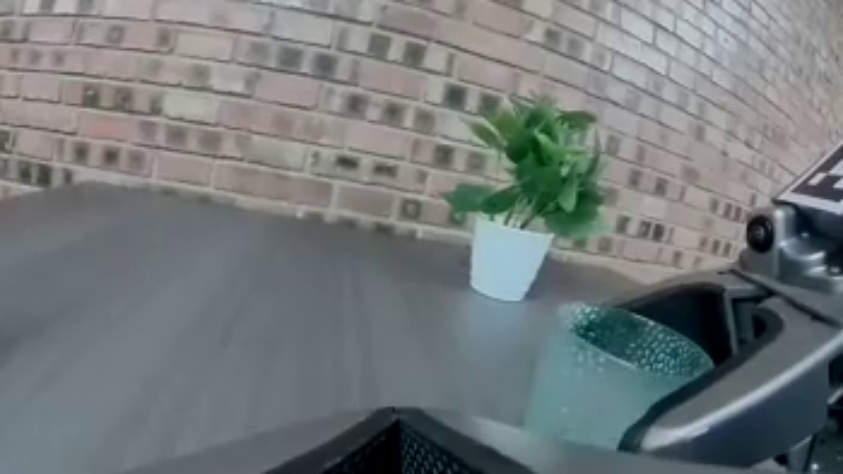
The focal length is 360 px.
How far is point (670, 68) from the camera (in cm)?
76.0
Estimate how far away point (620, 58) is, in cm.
73.1
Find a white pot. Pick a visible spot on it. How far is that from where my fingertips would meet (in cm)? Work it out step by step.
Where the fingertips would meet: at (426, 389), depth ≈ 11.0 cm
White pot: at (509, 256), depth ≈ 43.8 cm
Forward = object depth − fingertip depth = 43.8 − 11.0 = 32.8 cm
Right of the fingertips ≈ 12.5 cm
Down from the fingertips ≈ -1.2 cm
Total distance = √(forward² + right² + down²) = √(32.8² + 12.5² + (-1.2)²) = 35.1 cm
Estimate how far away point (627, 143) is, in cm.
77.8
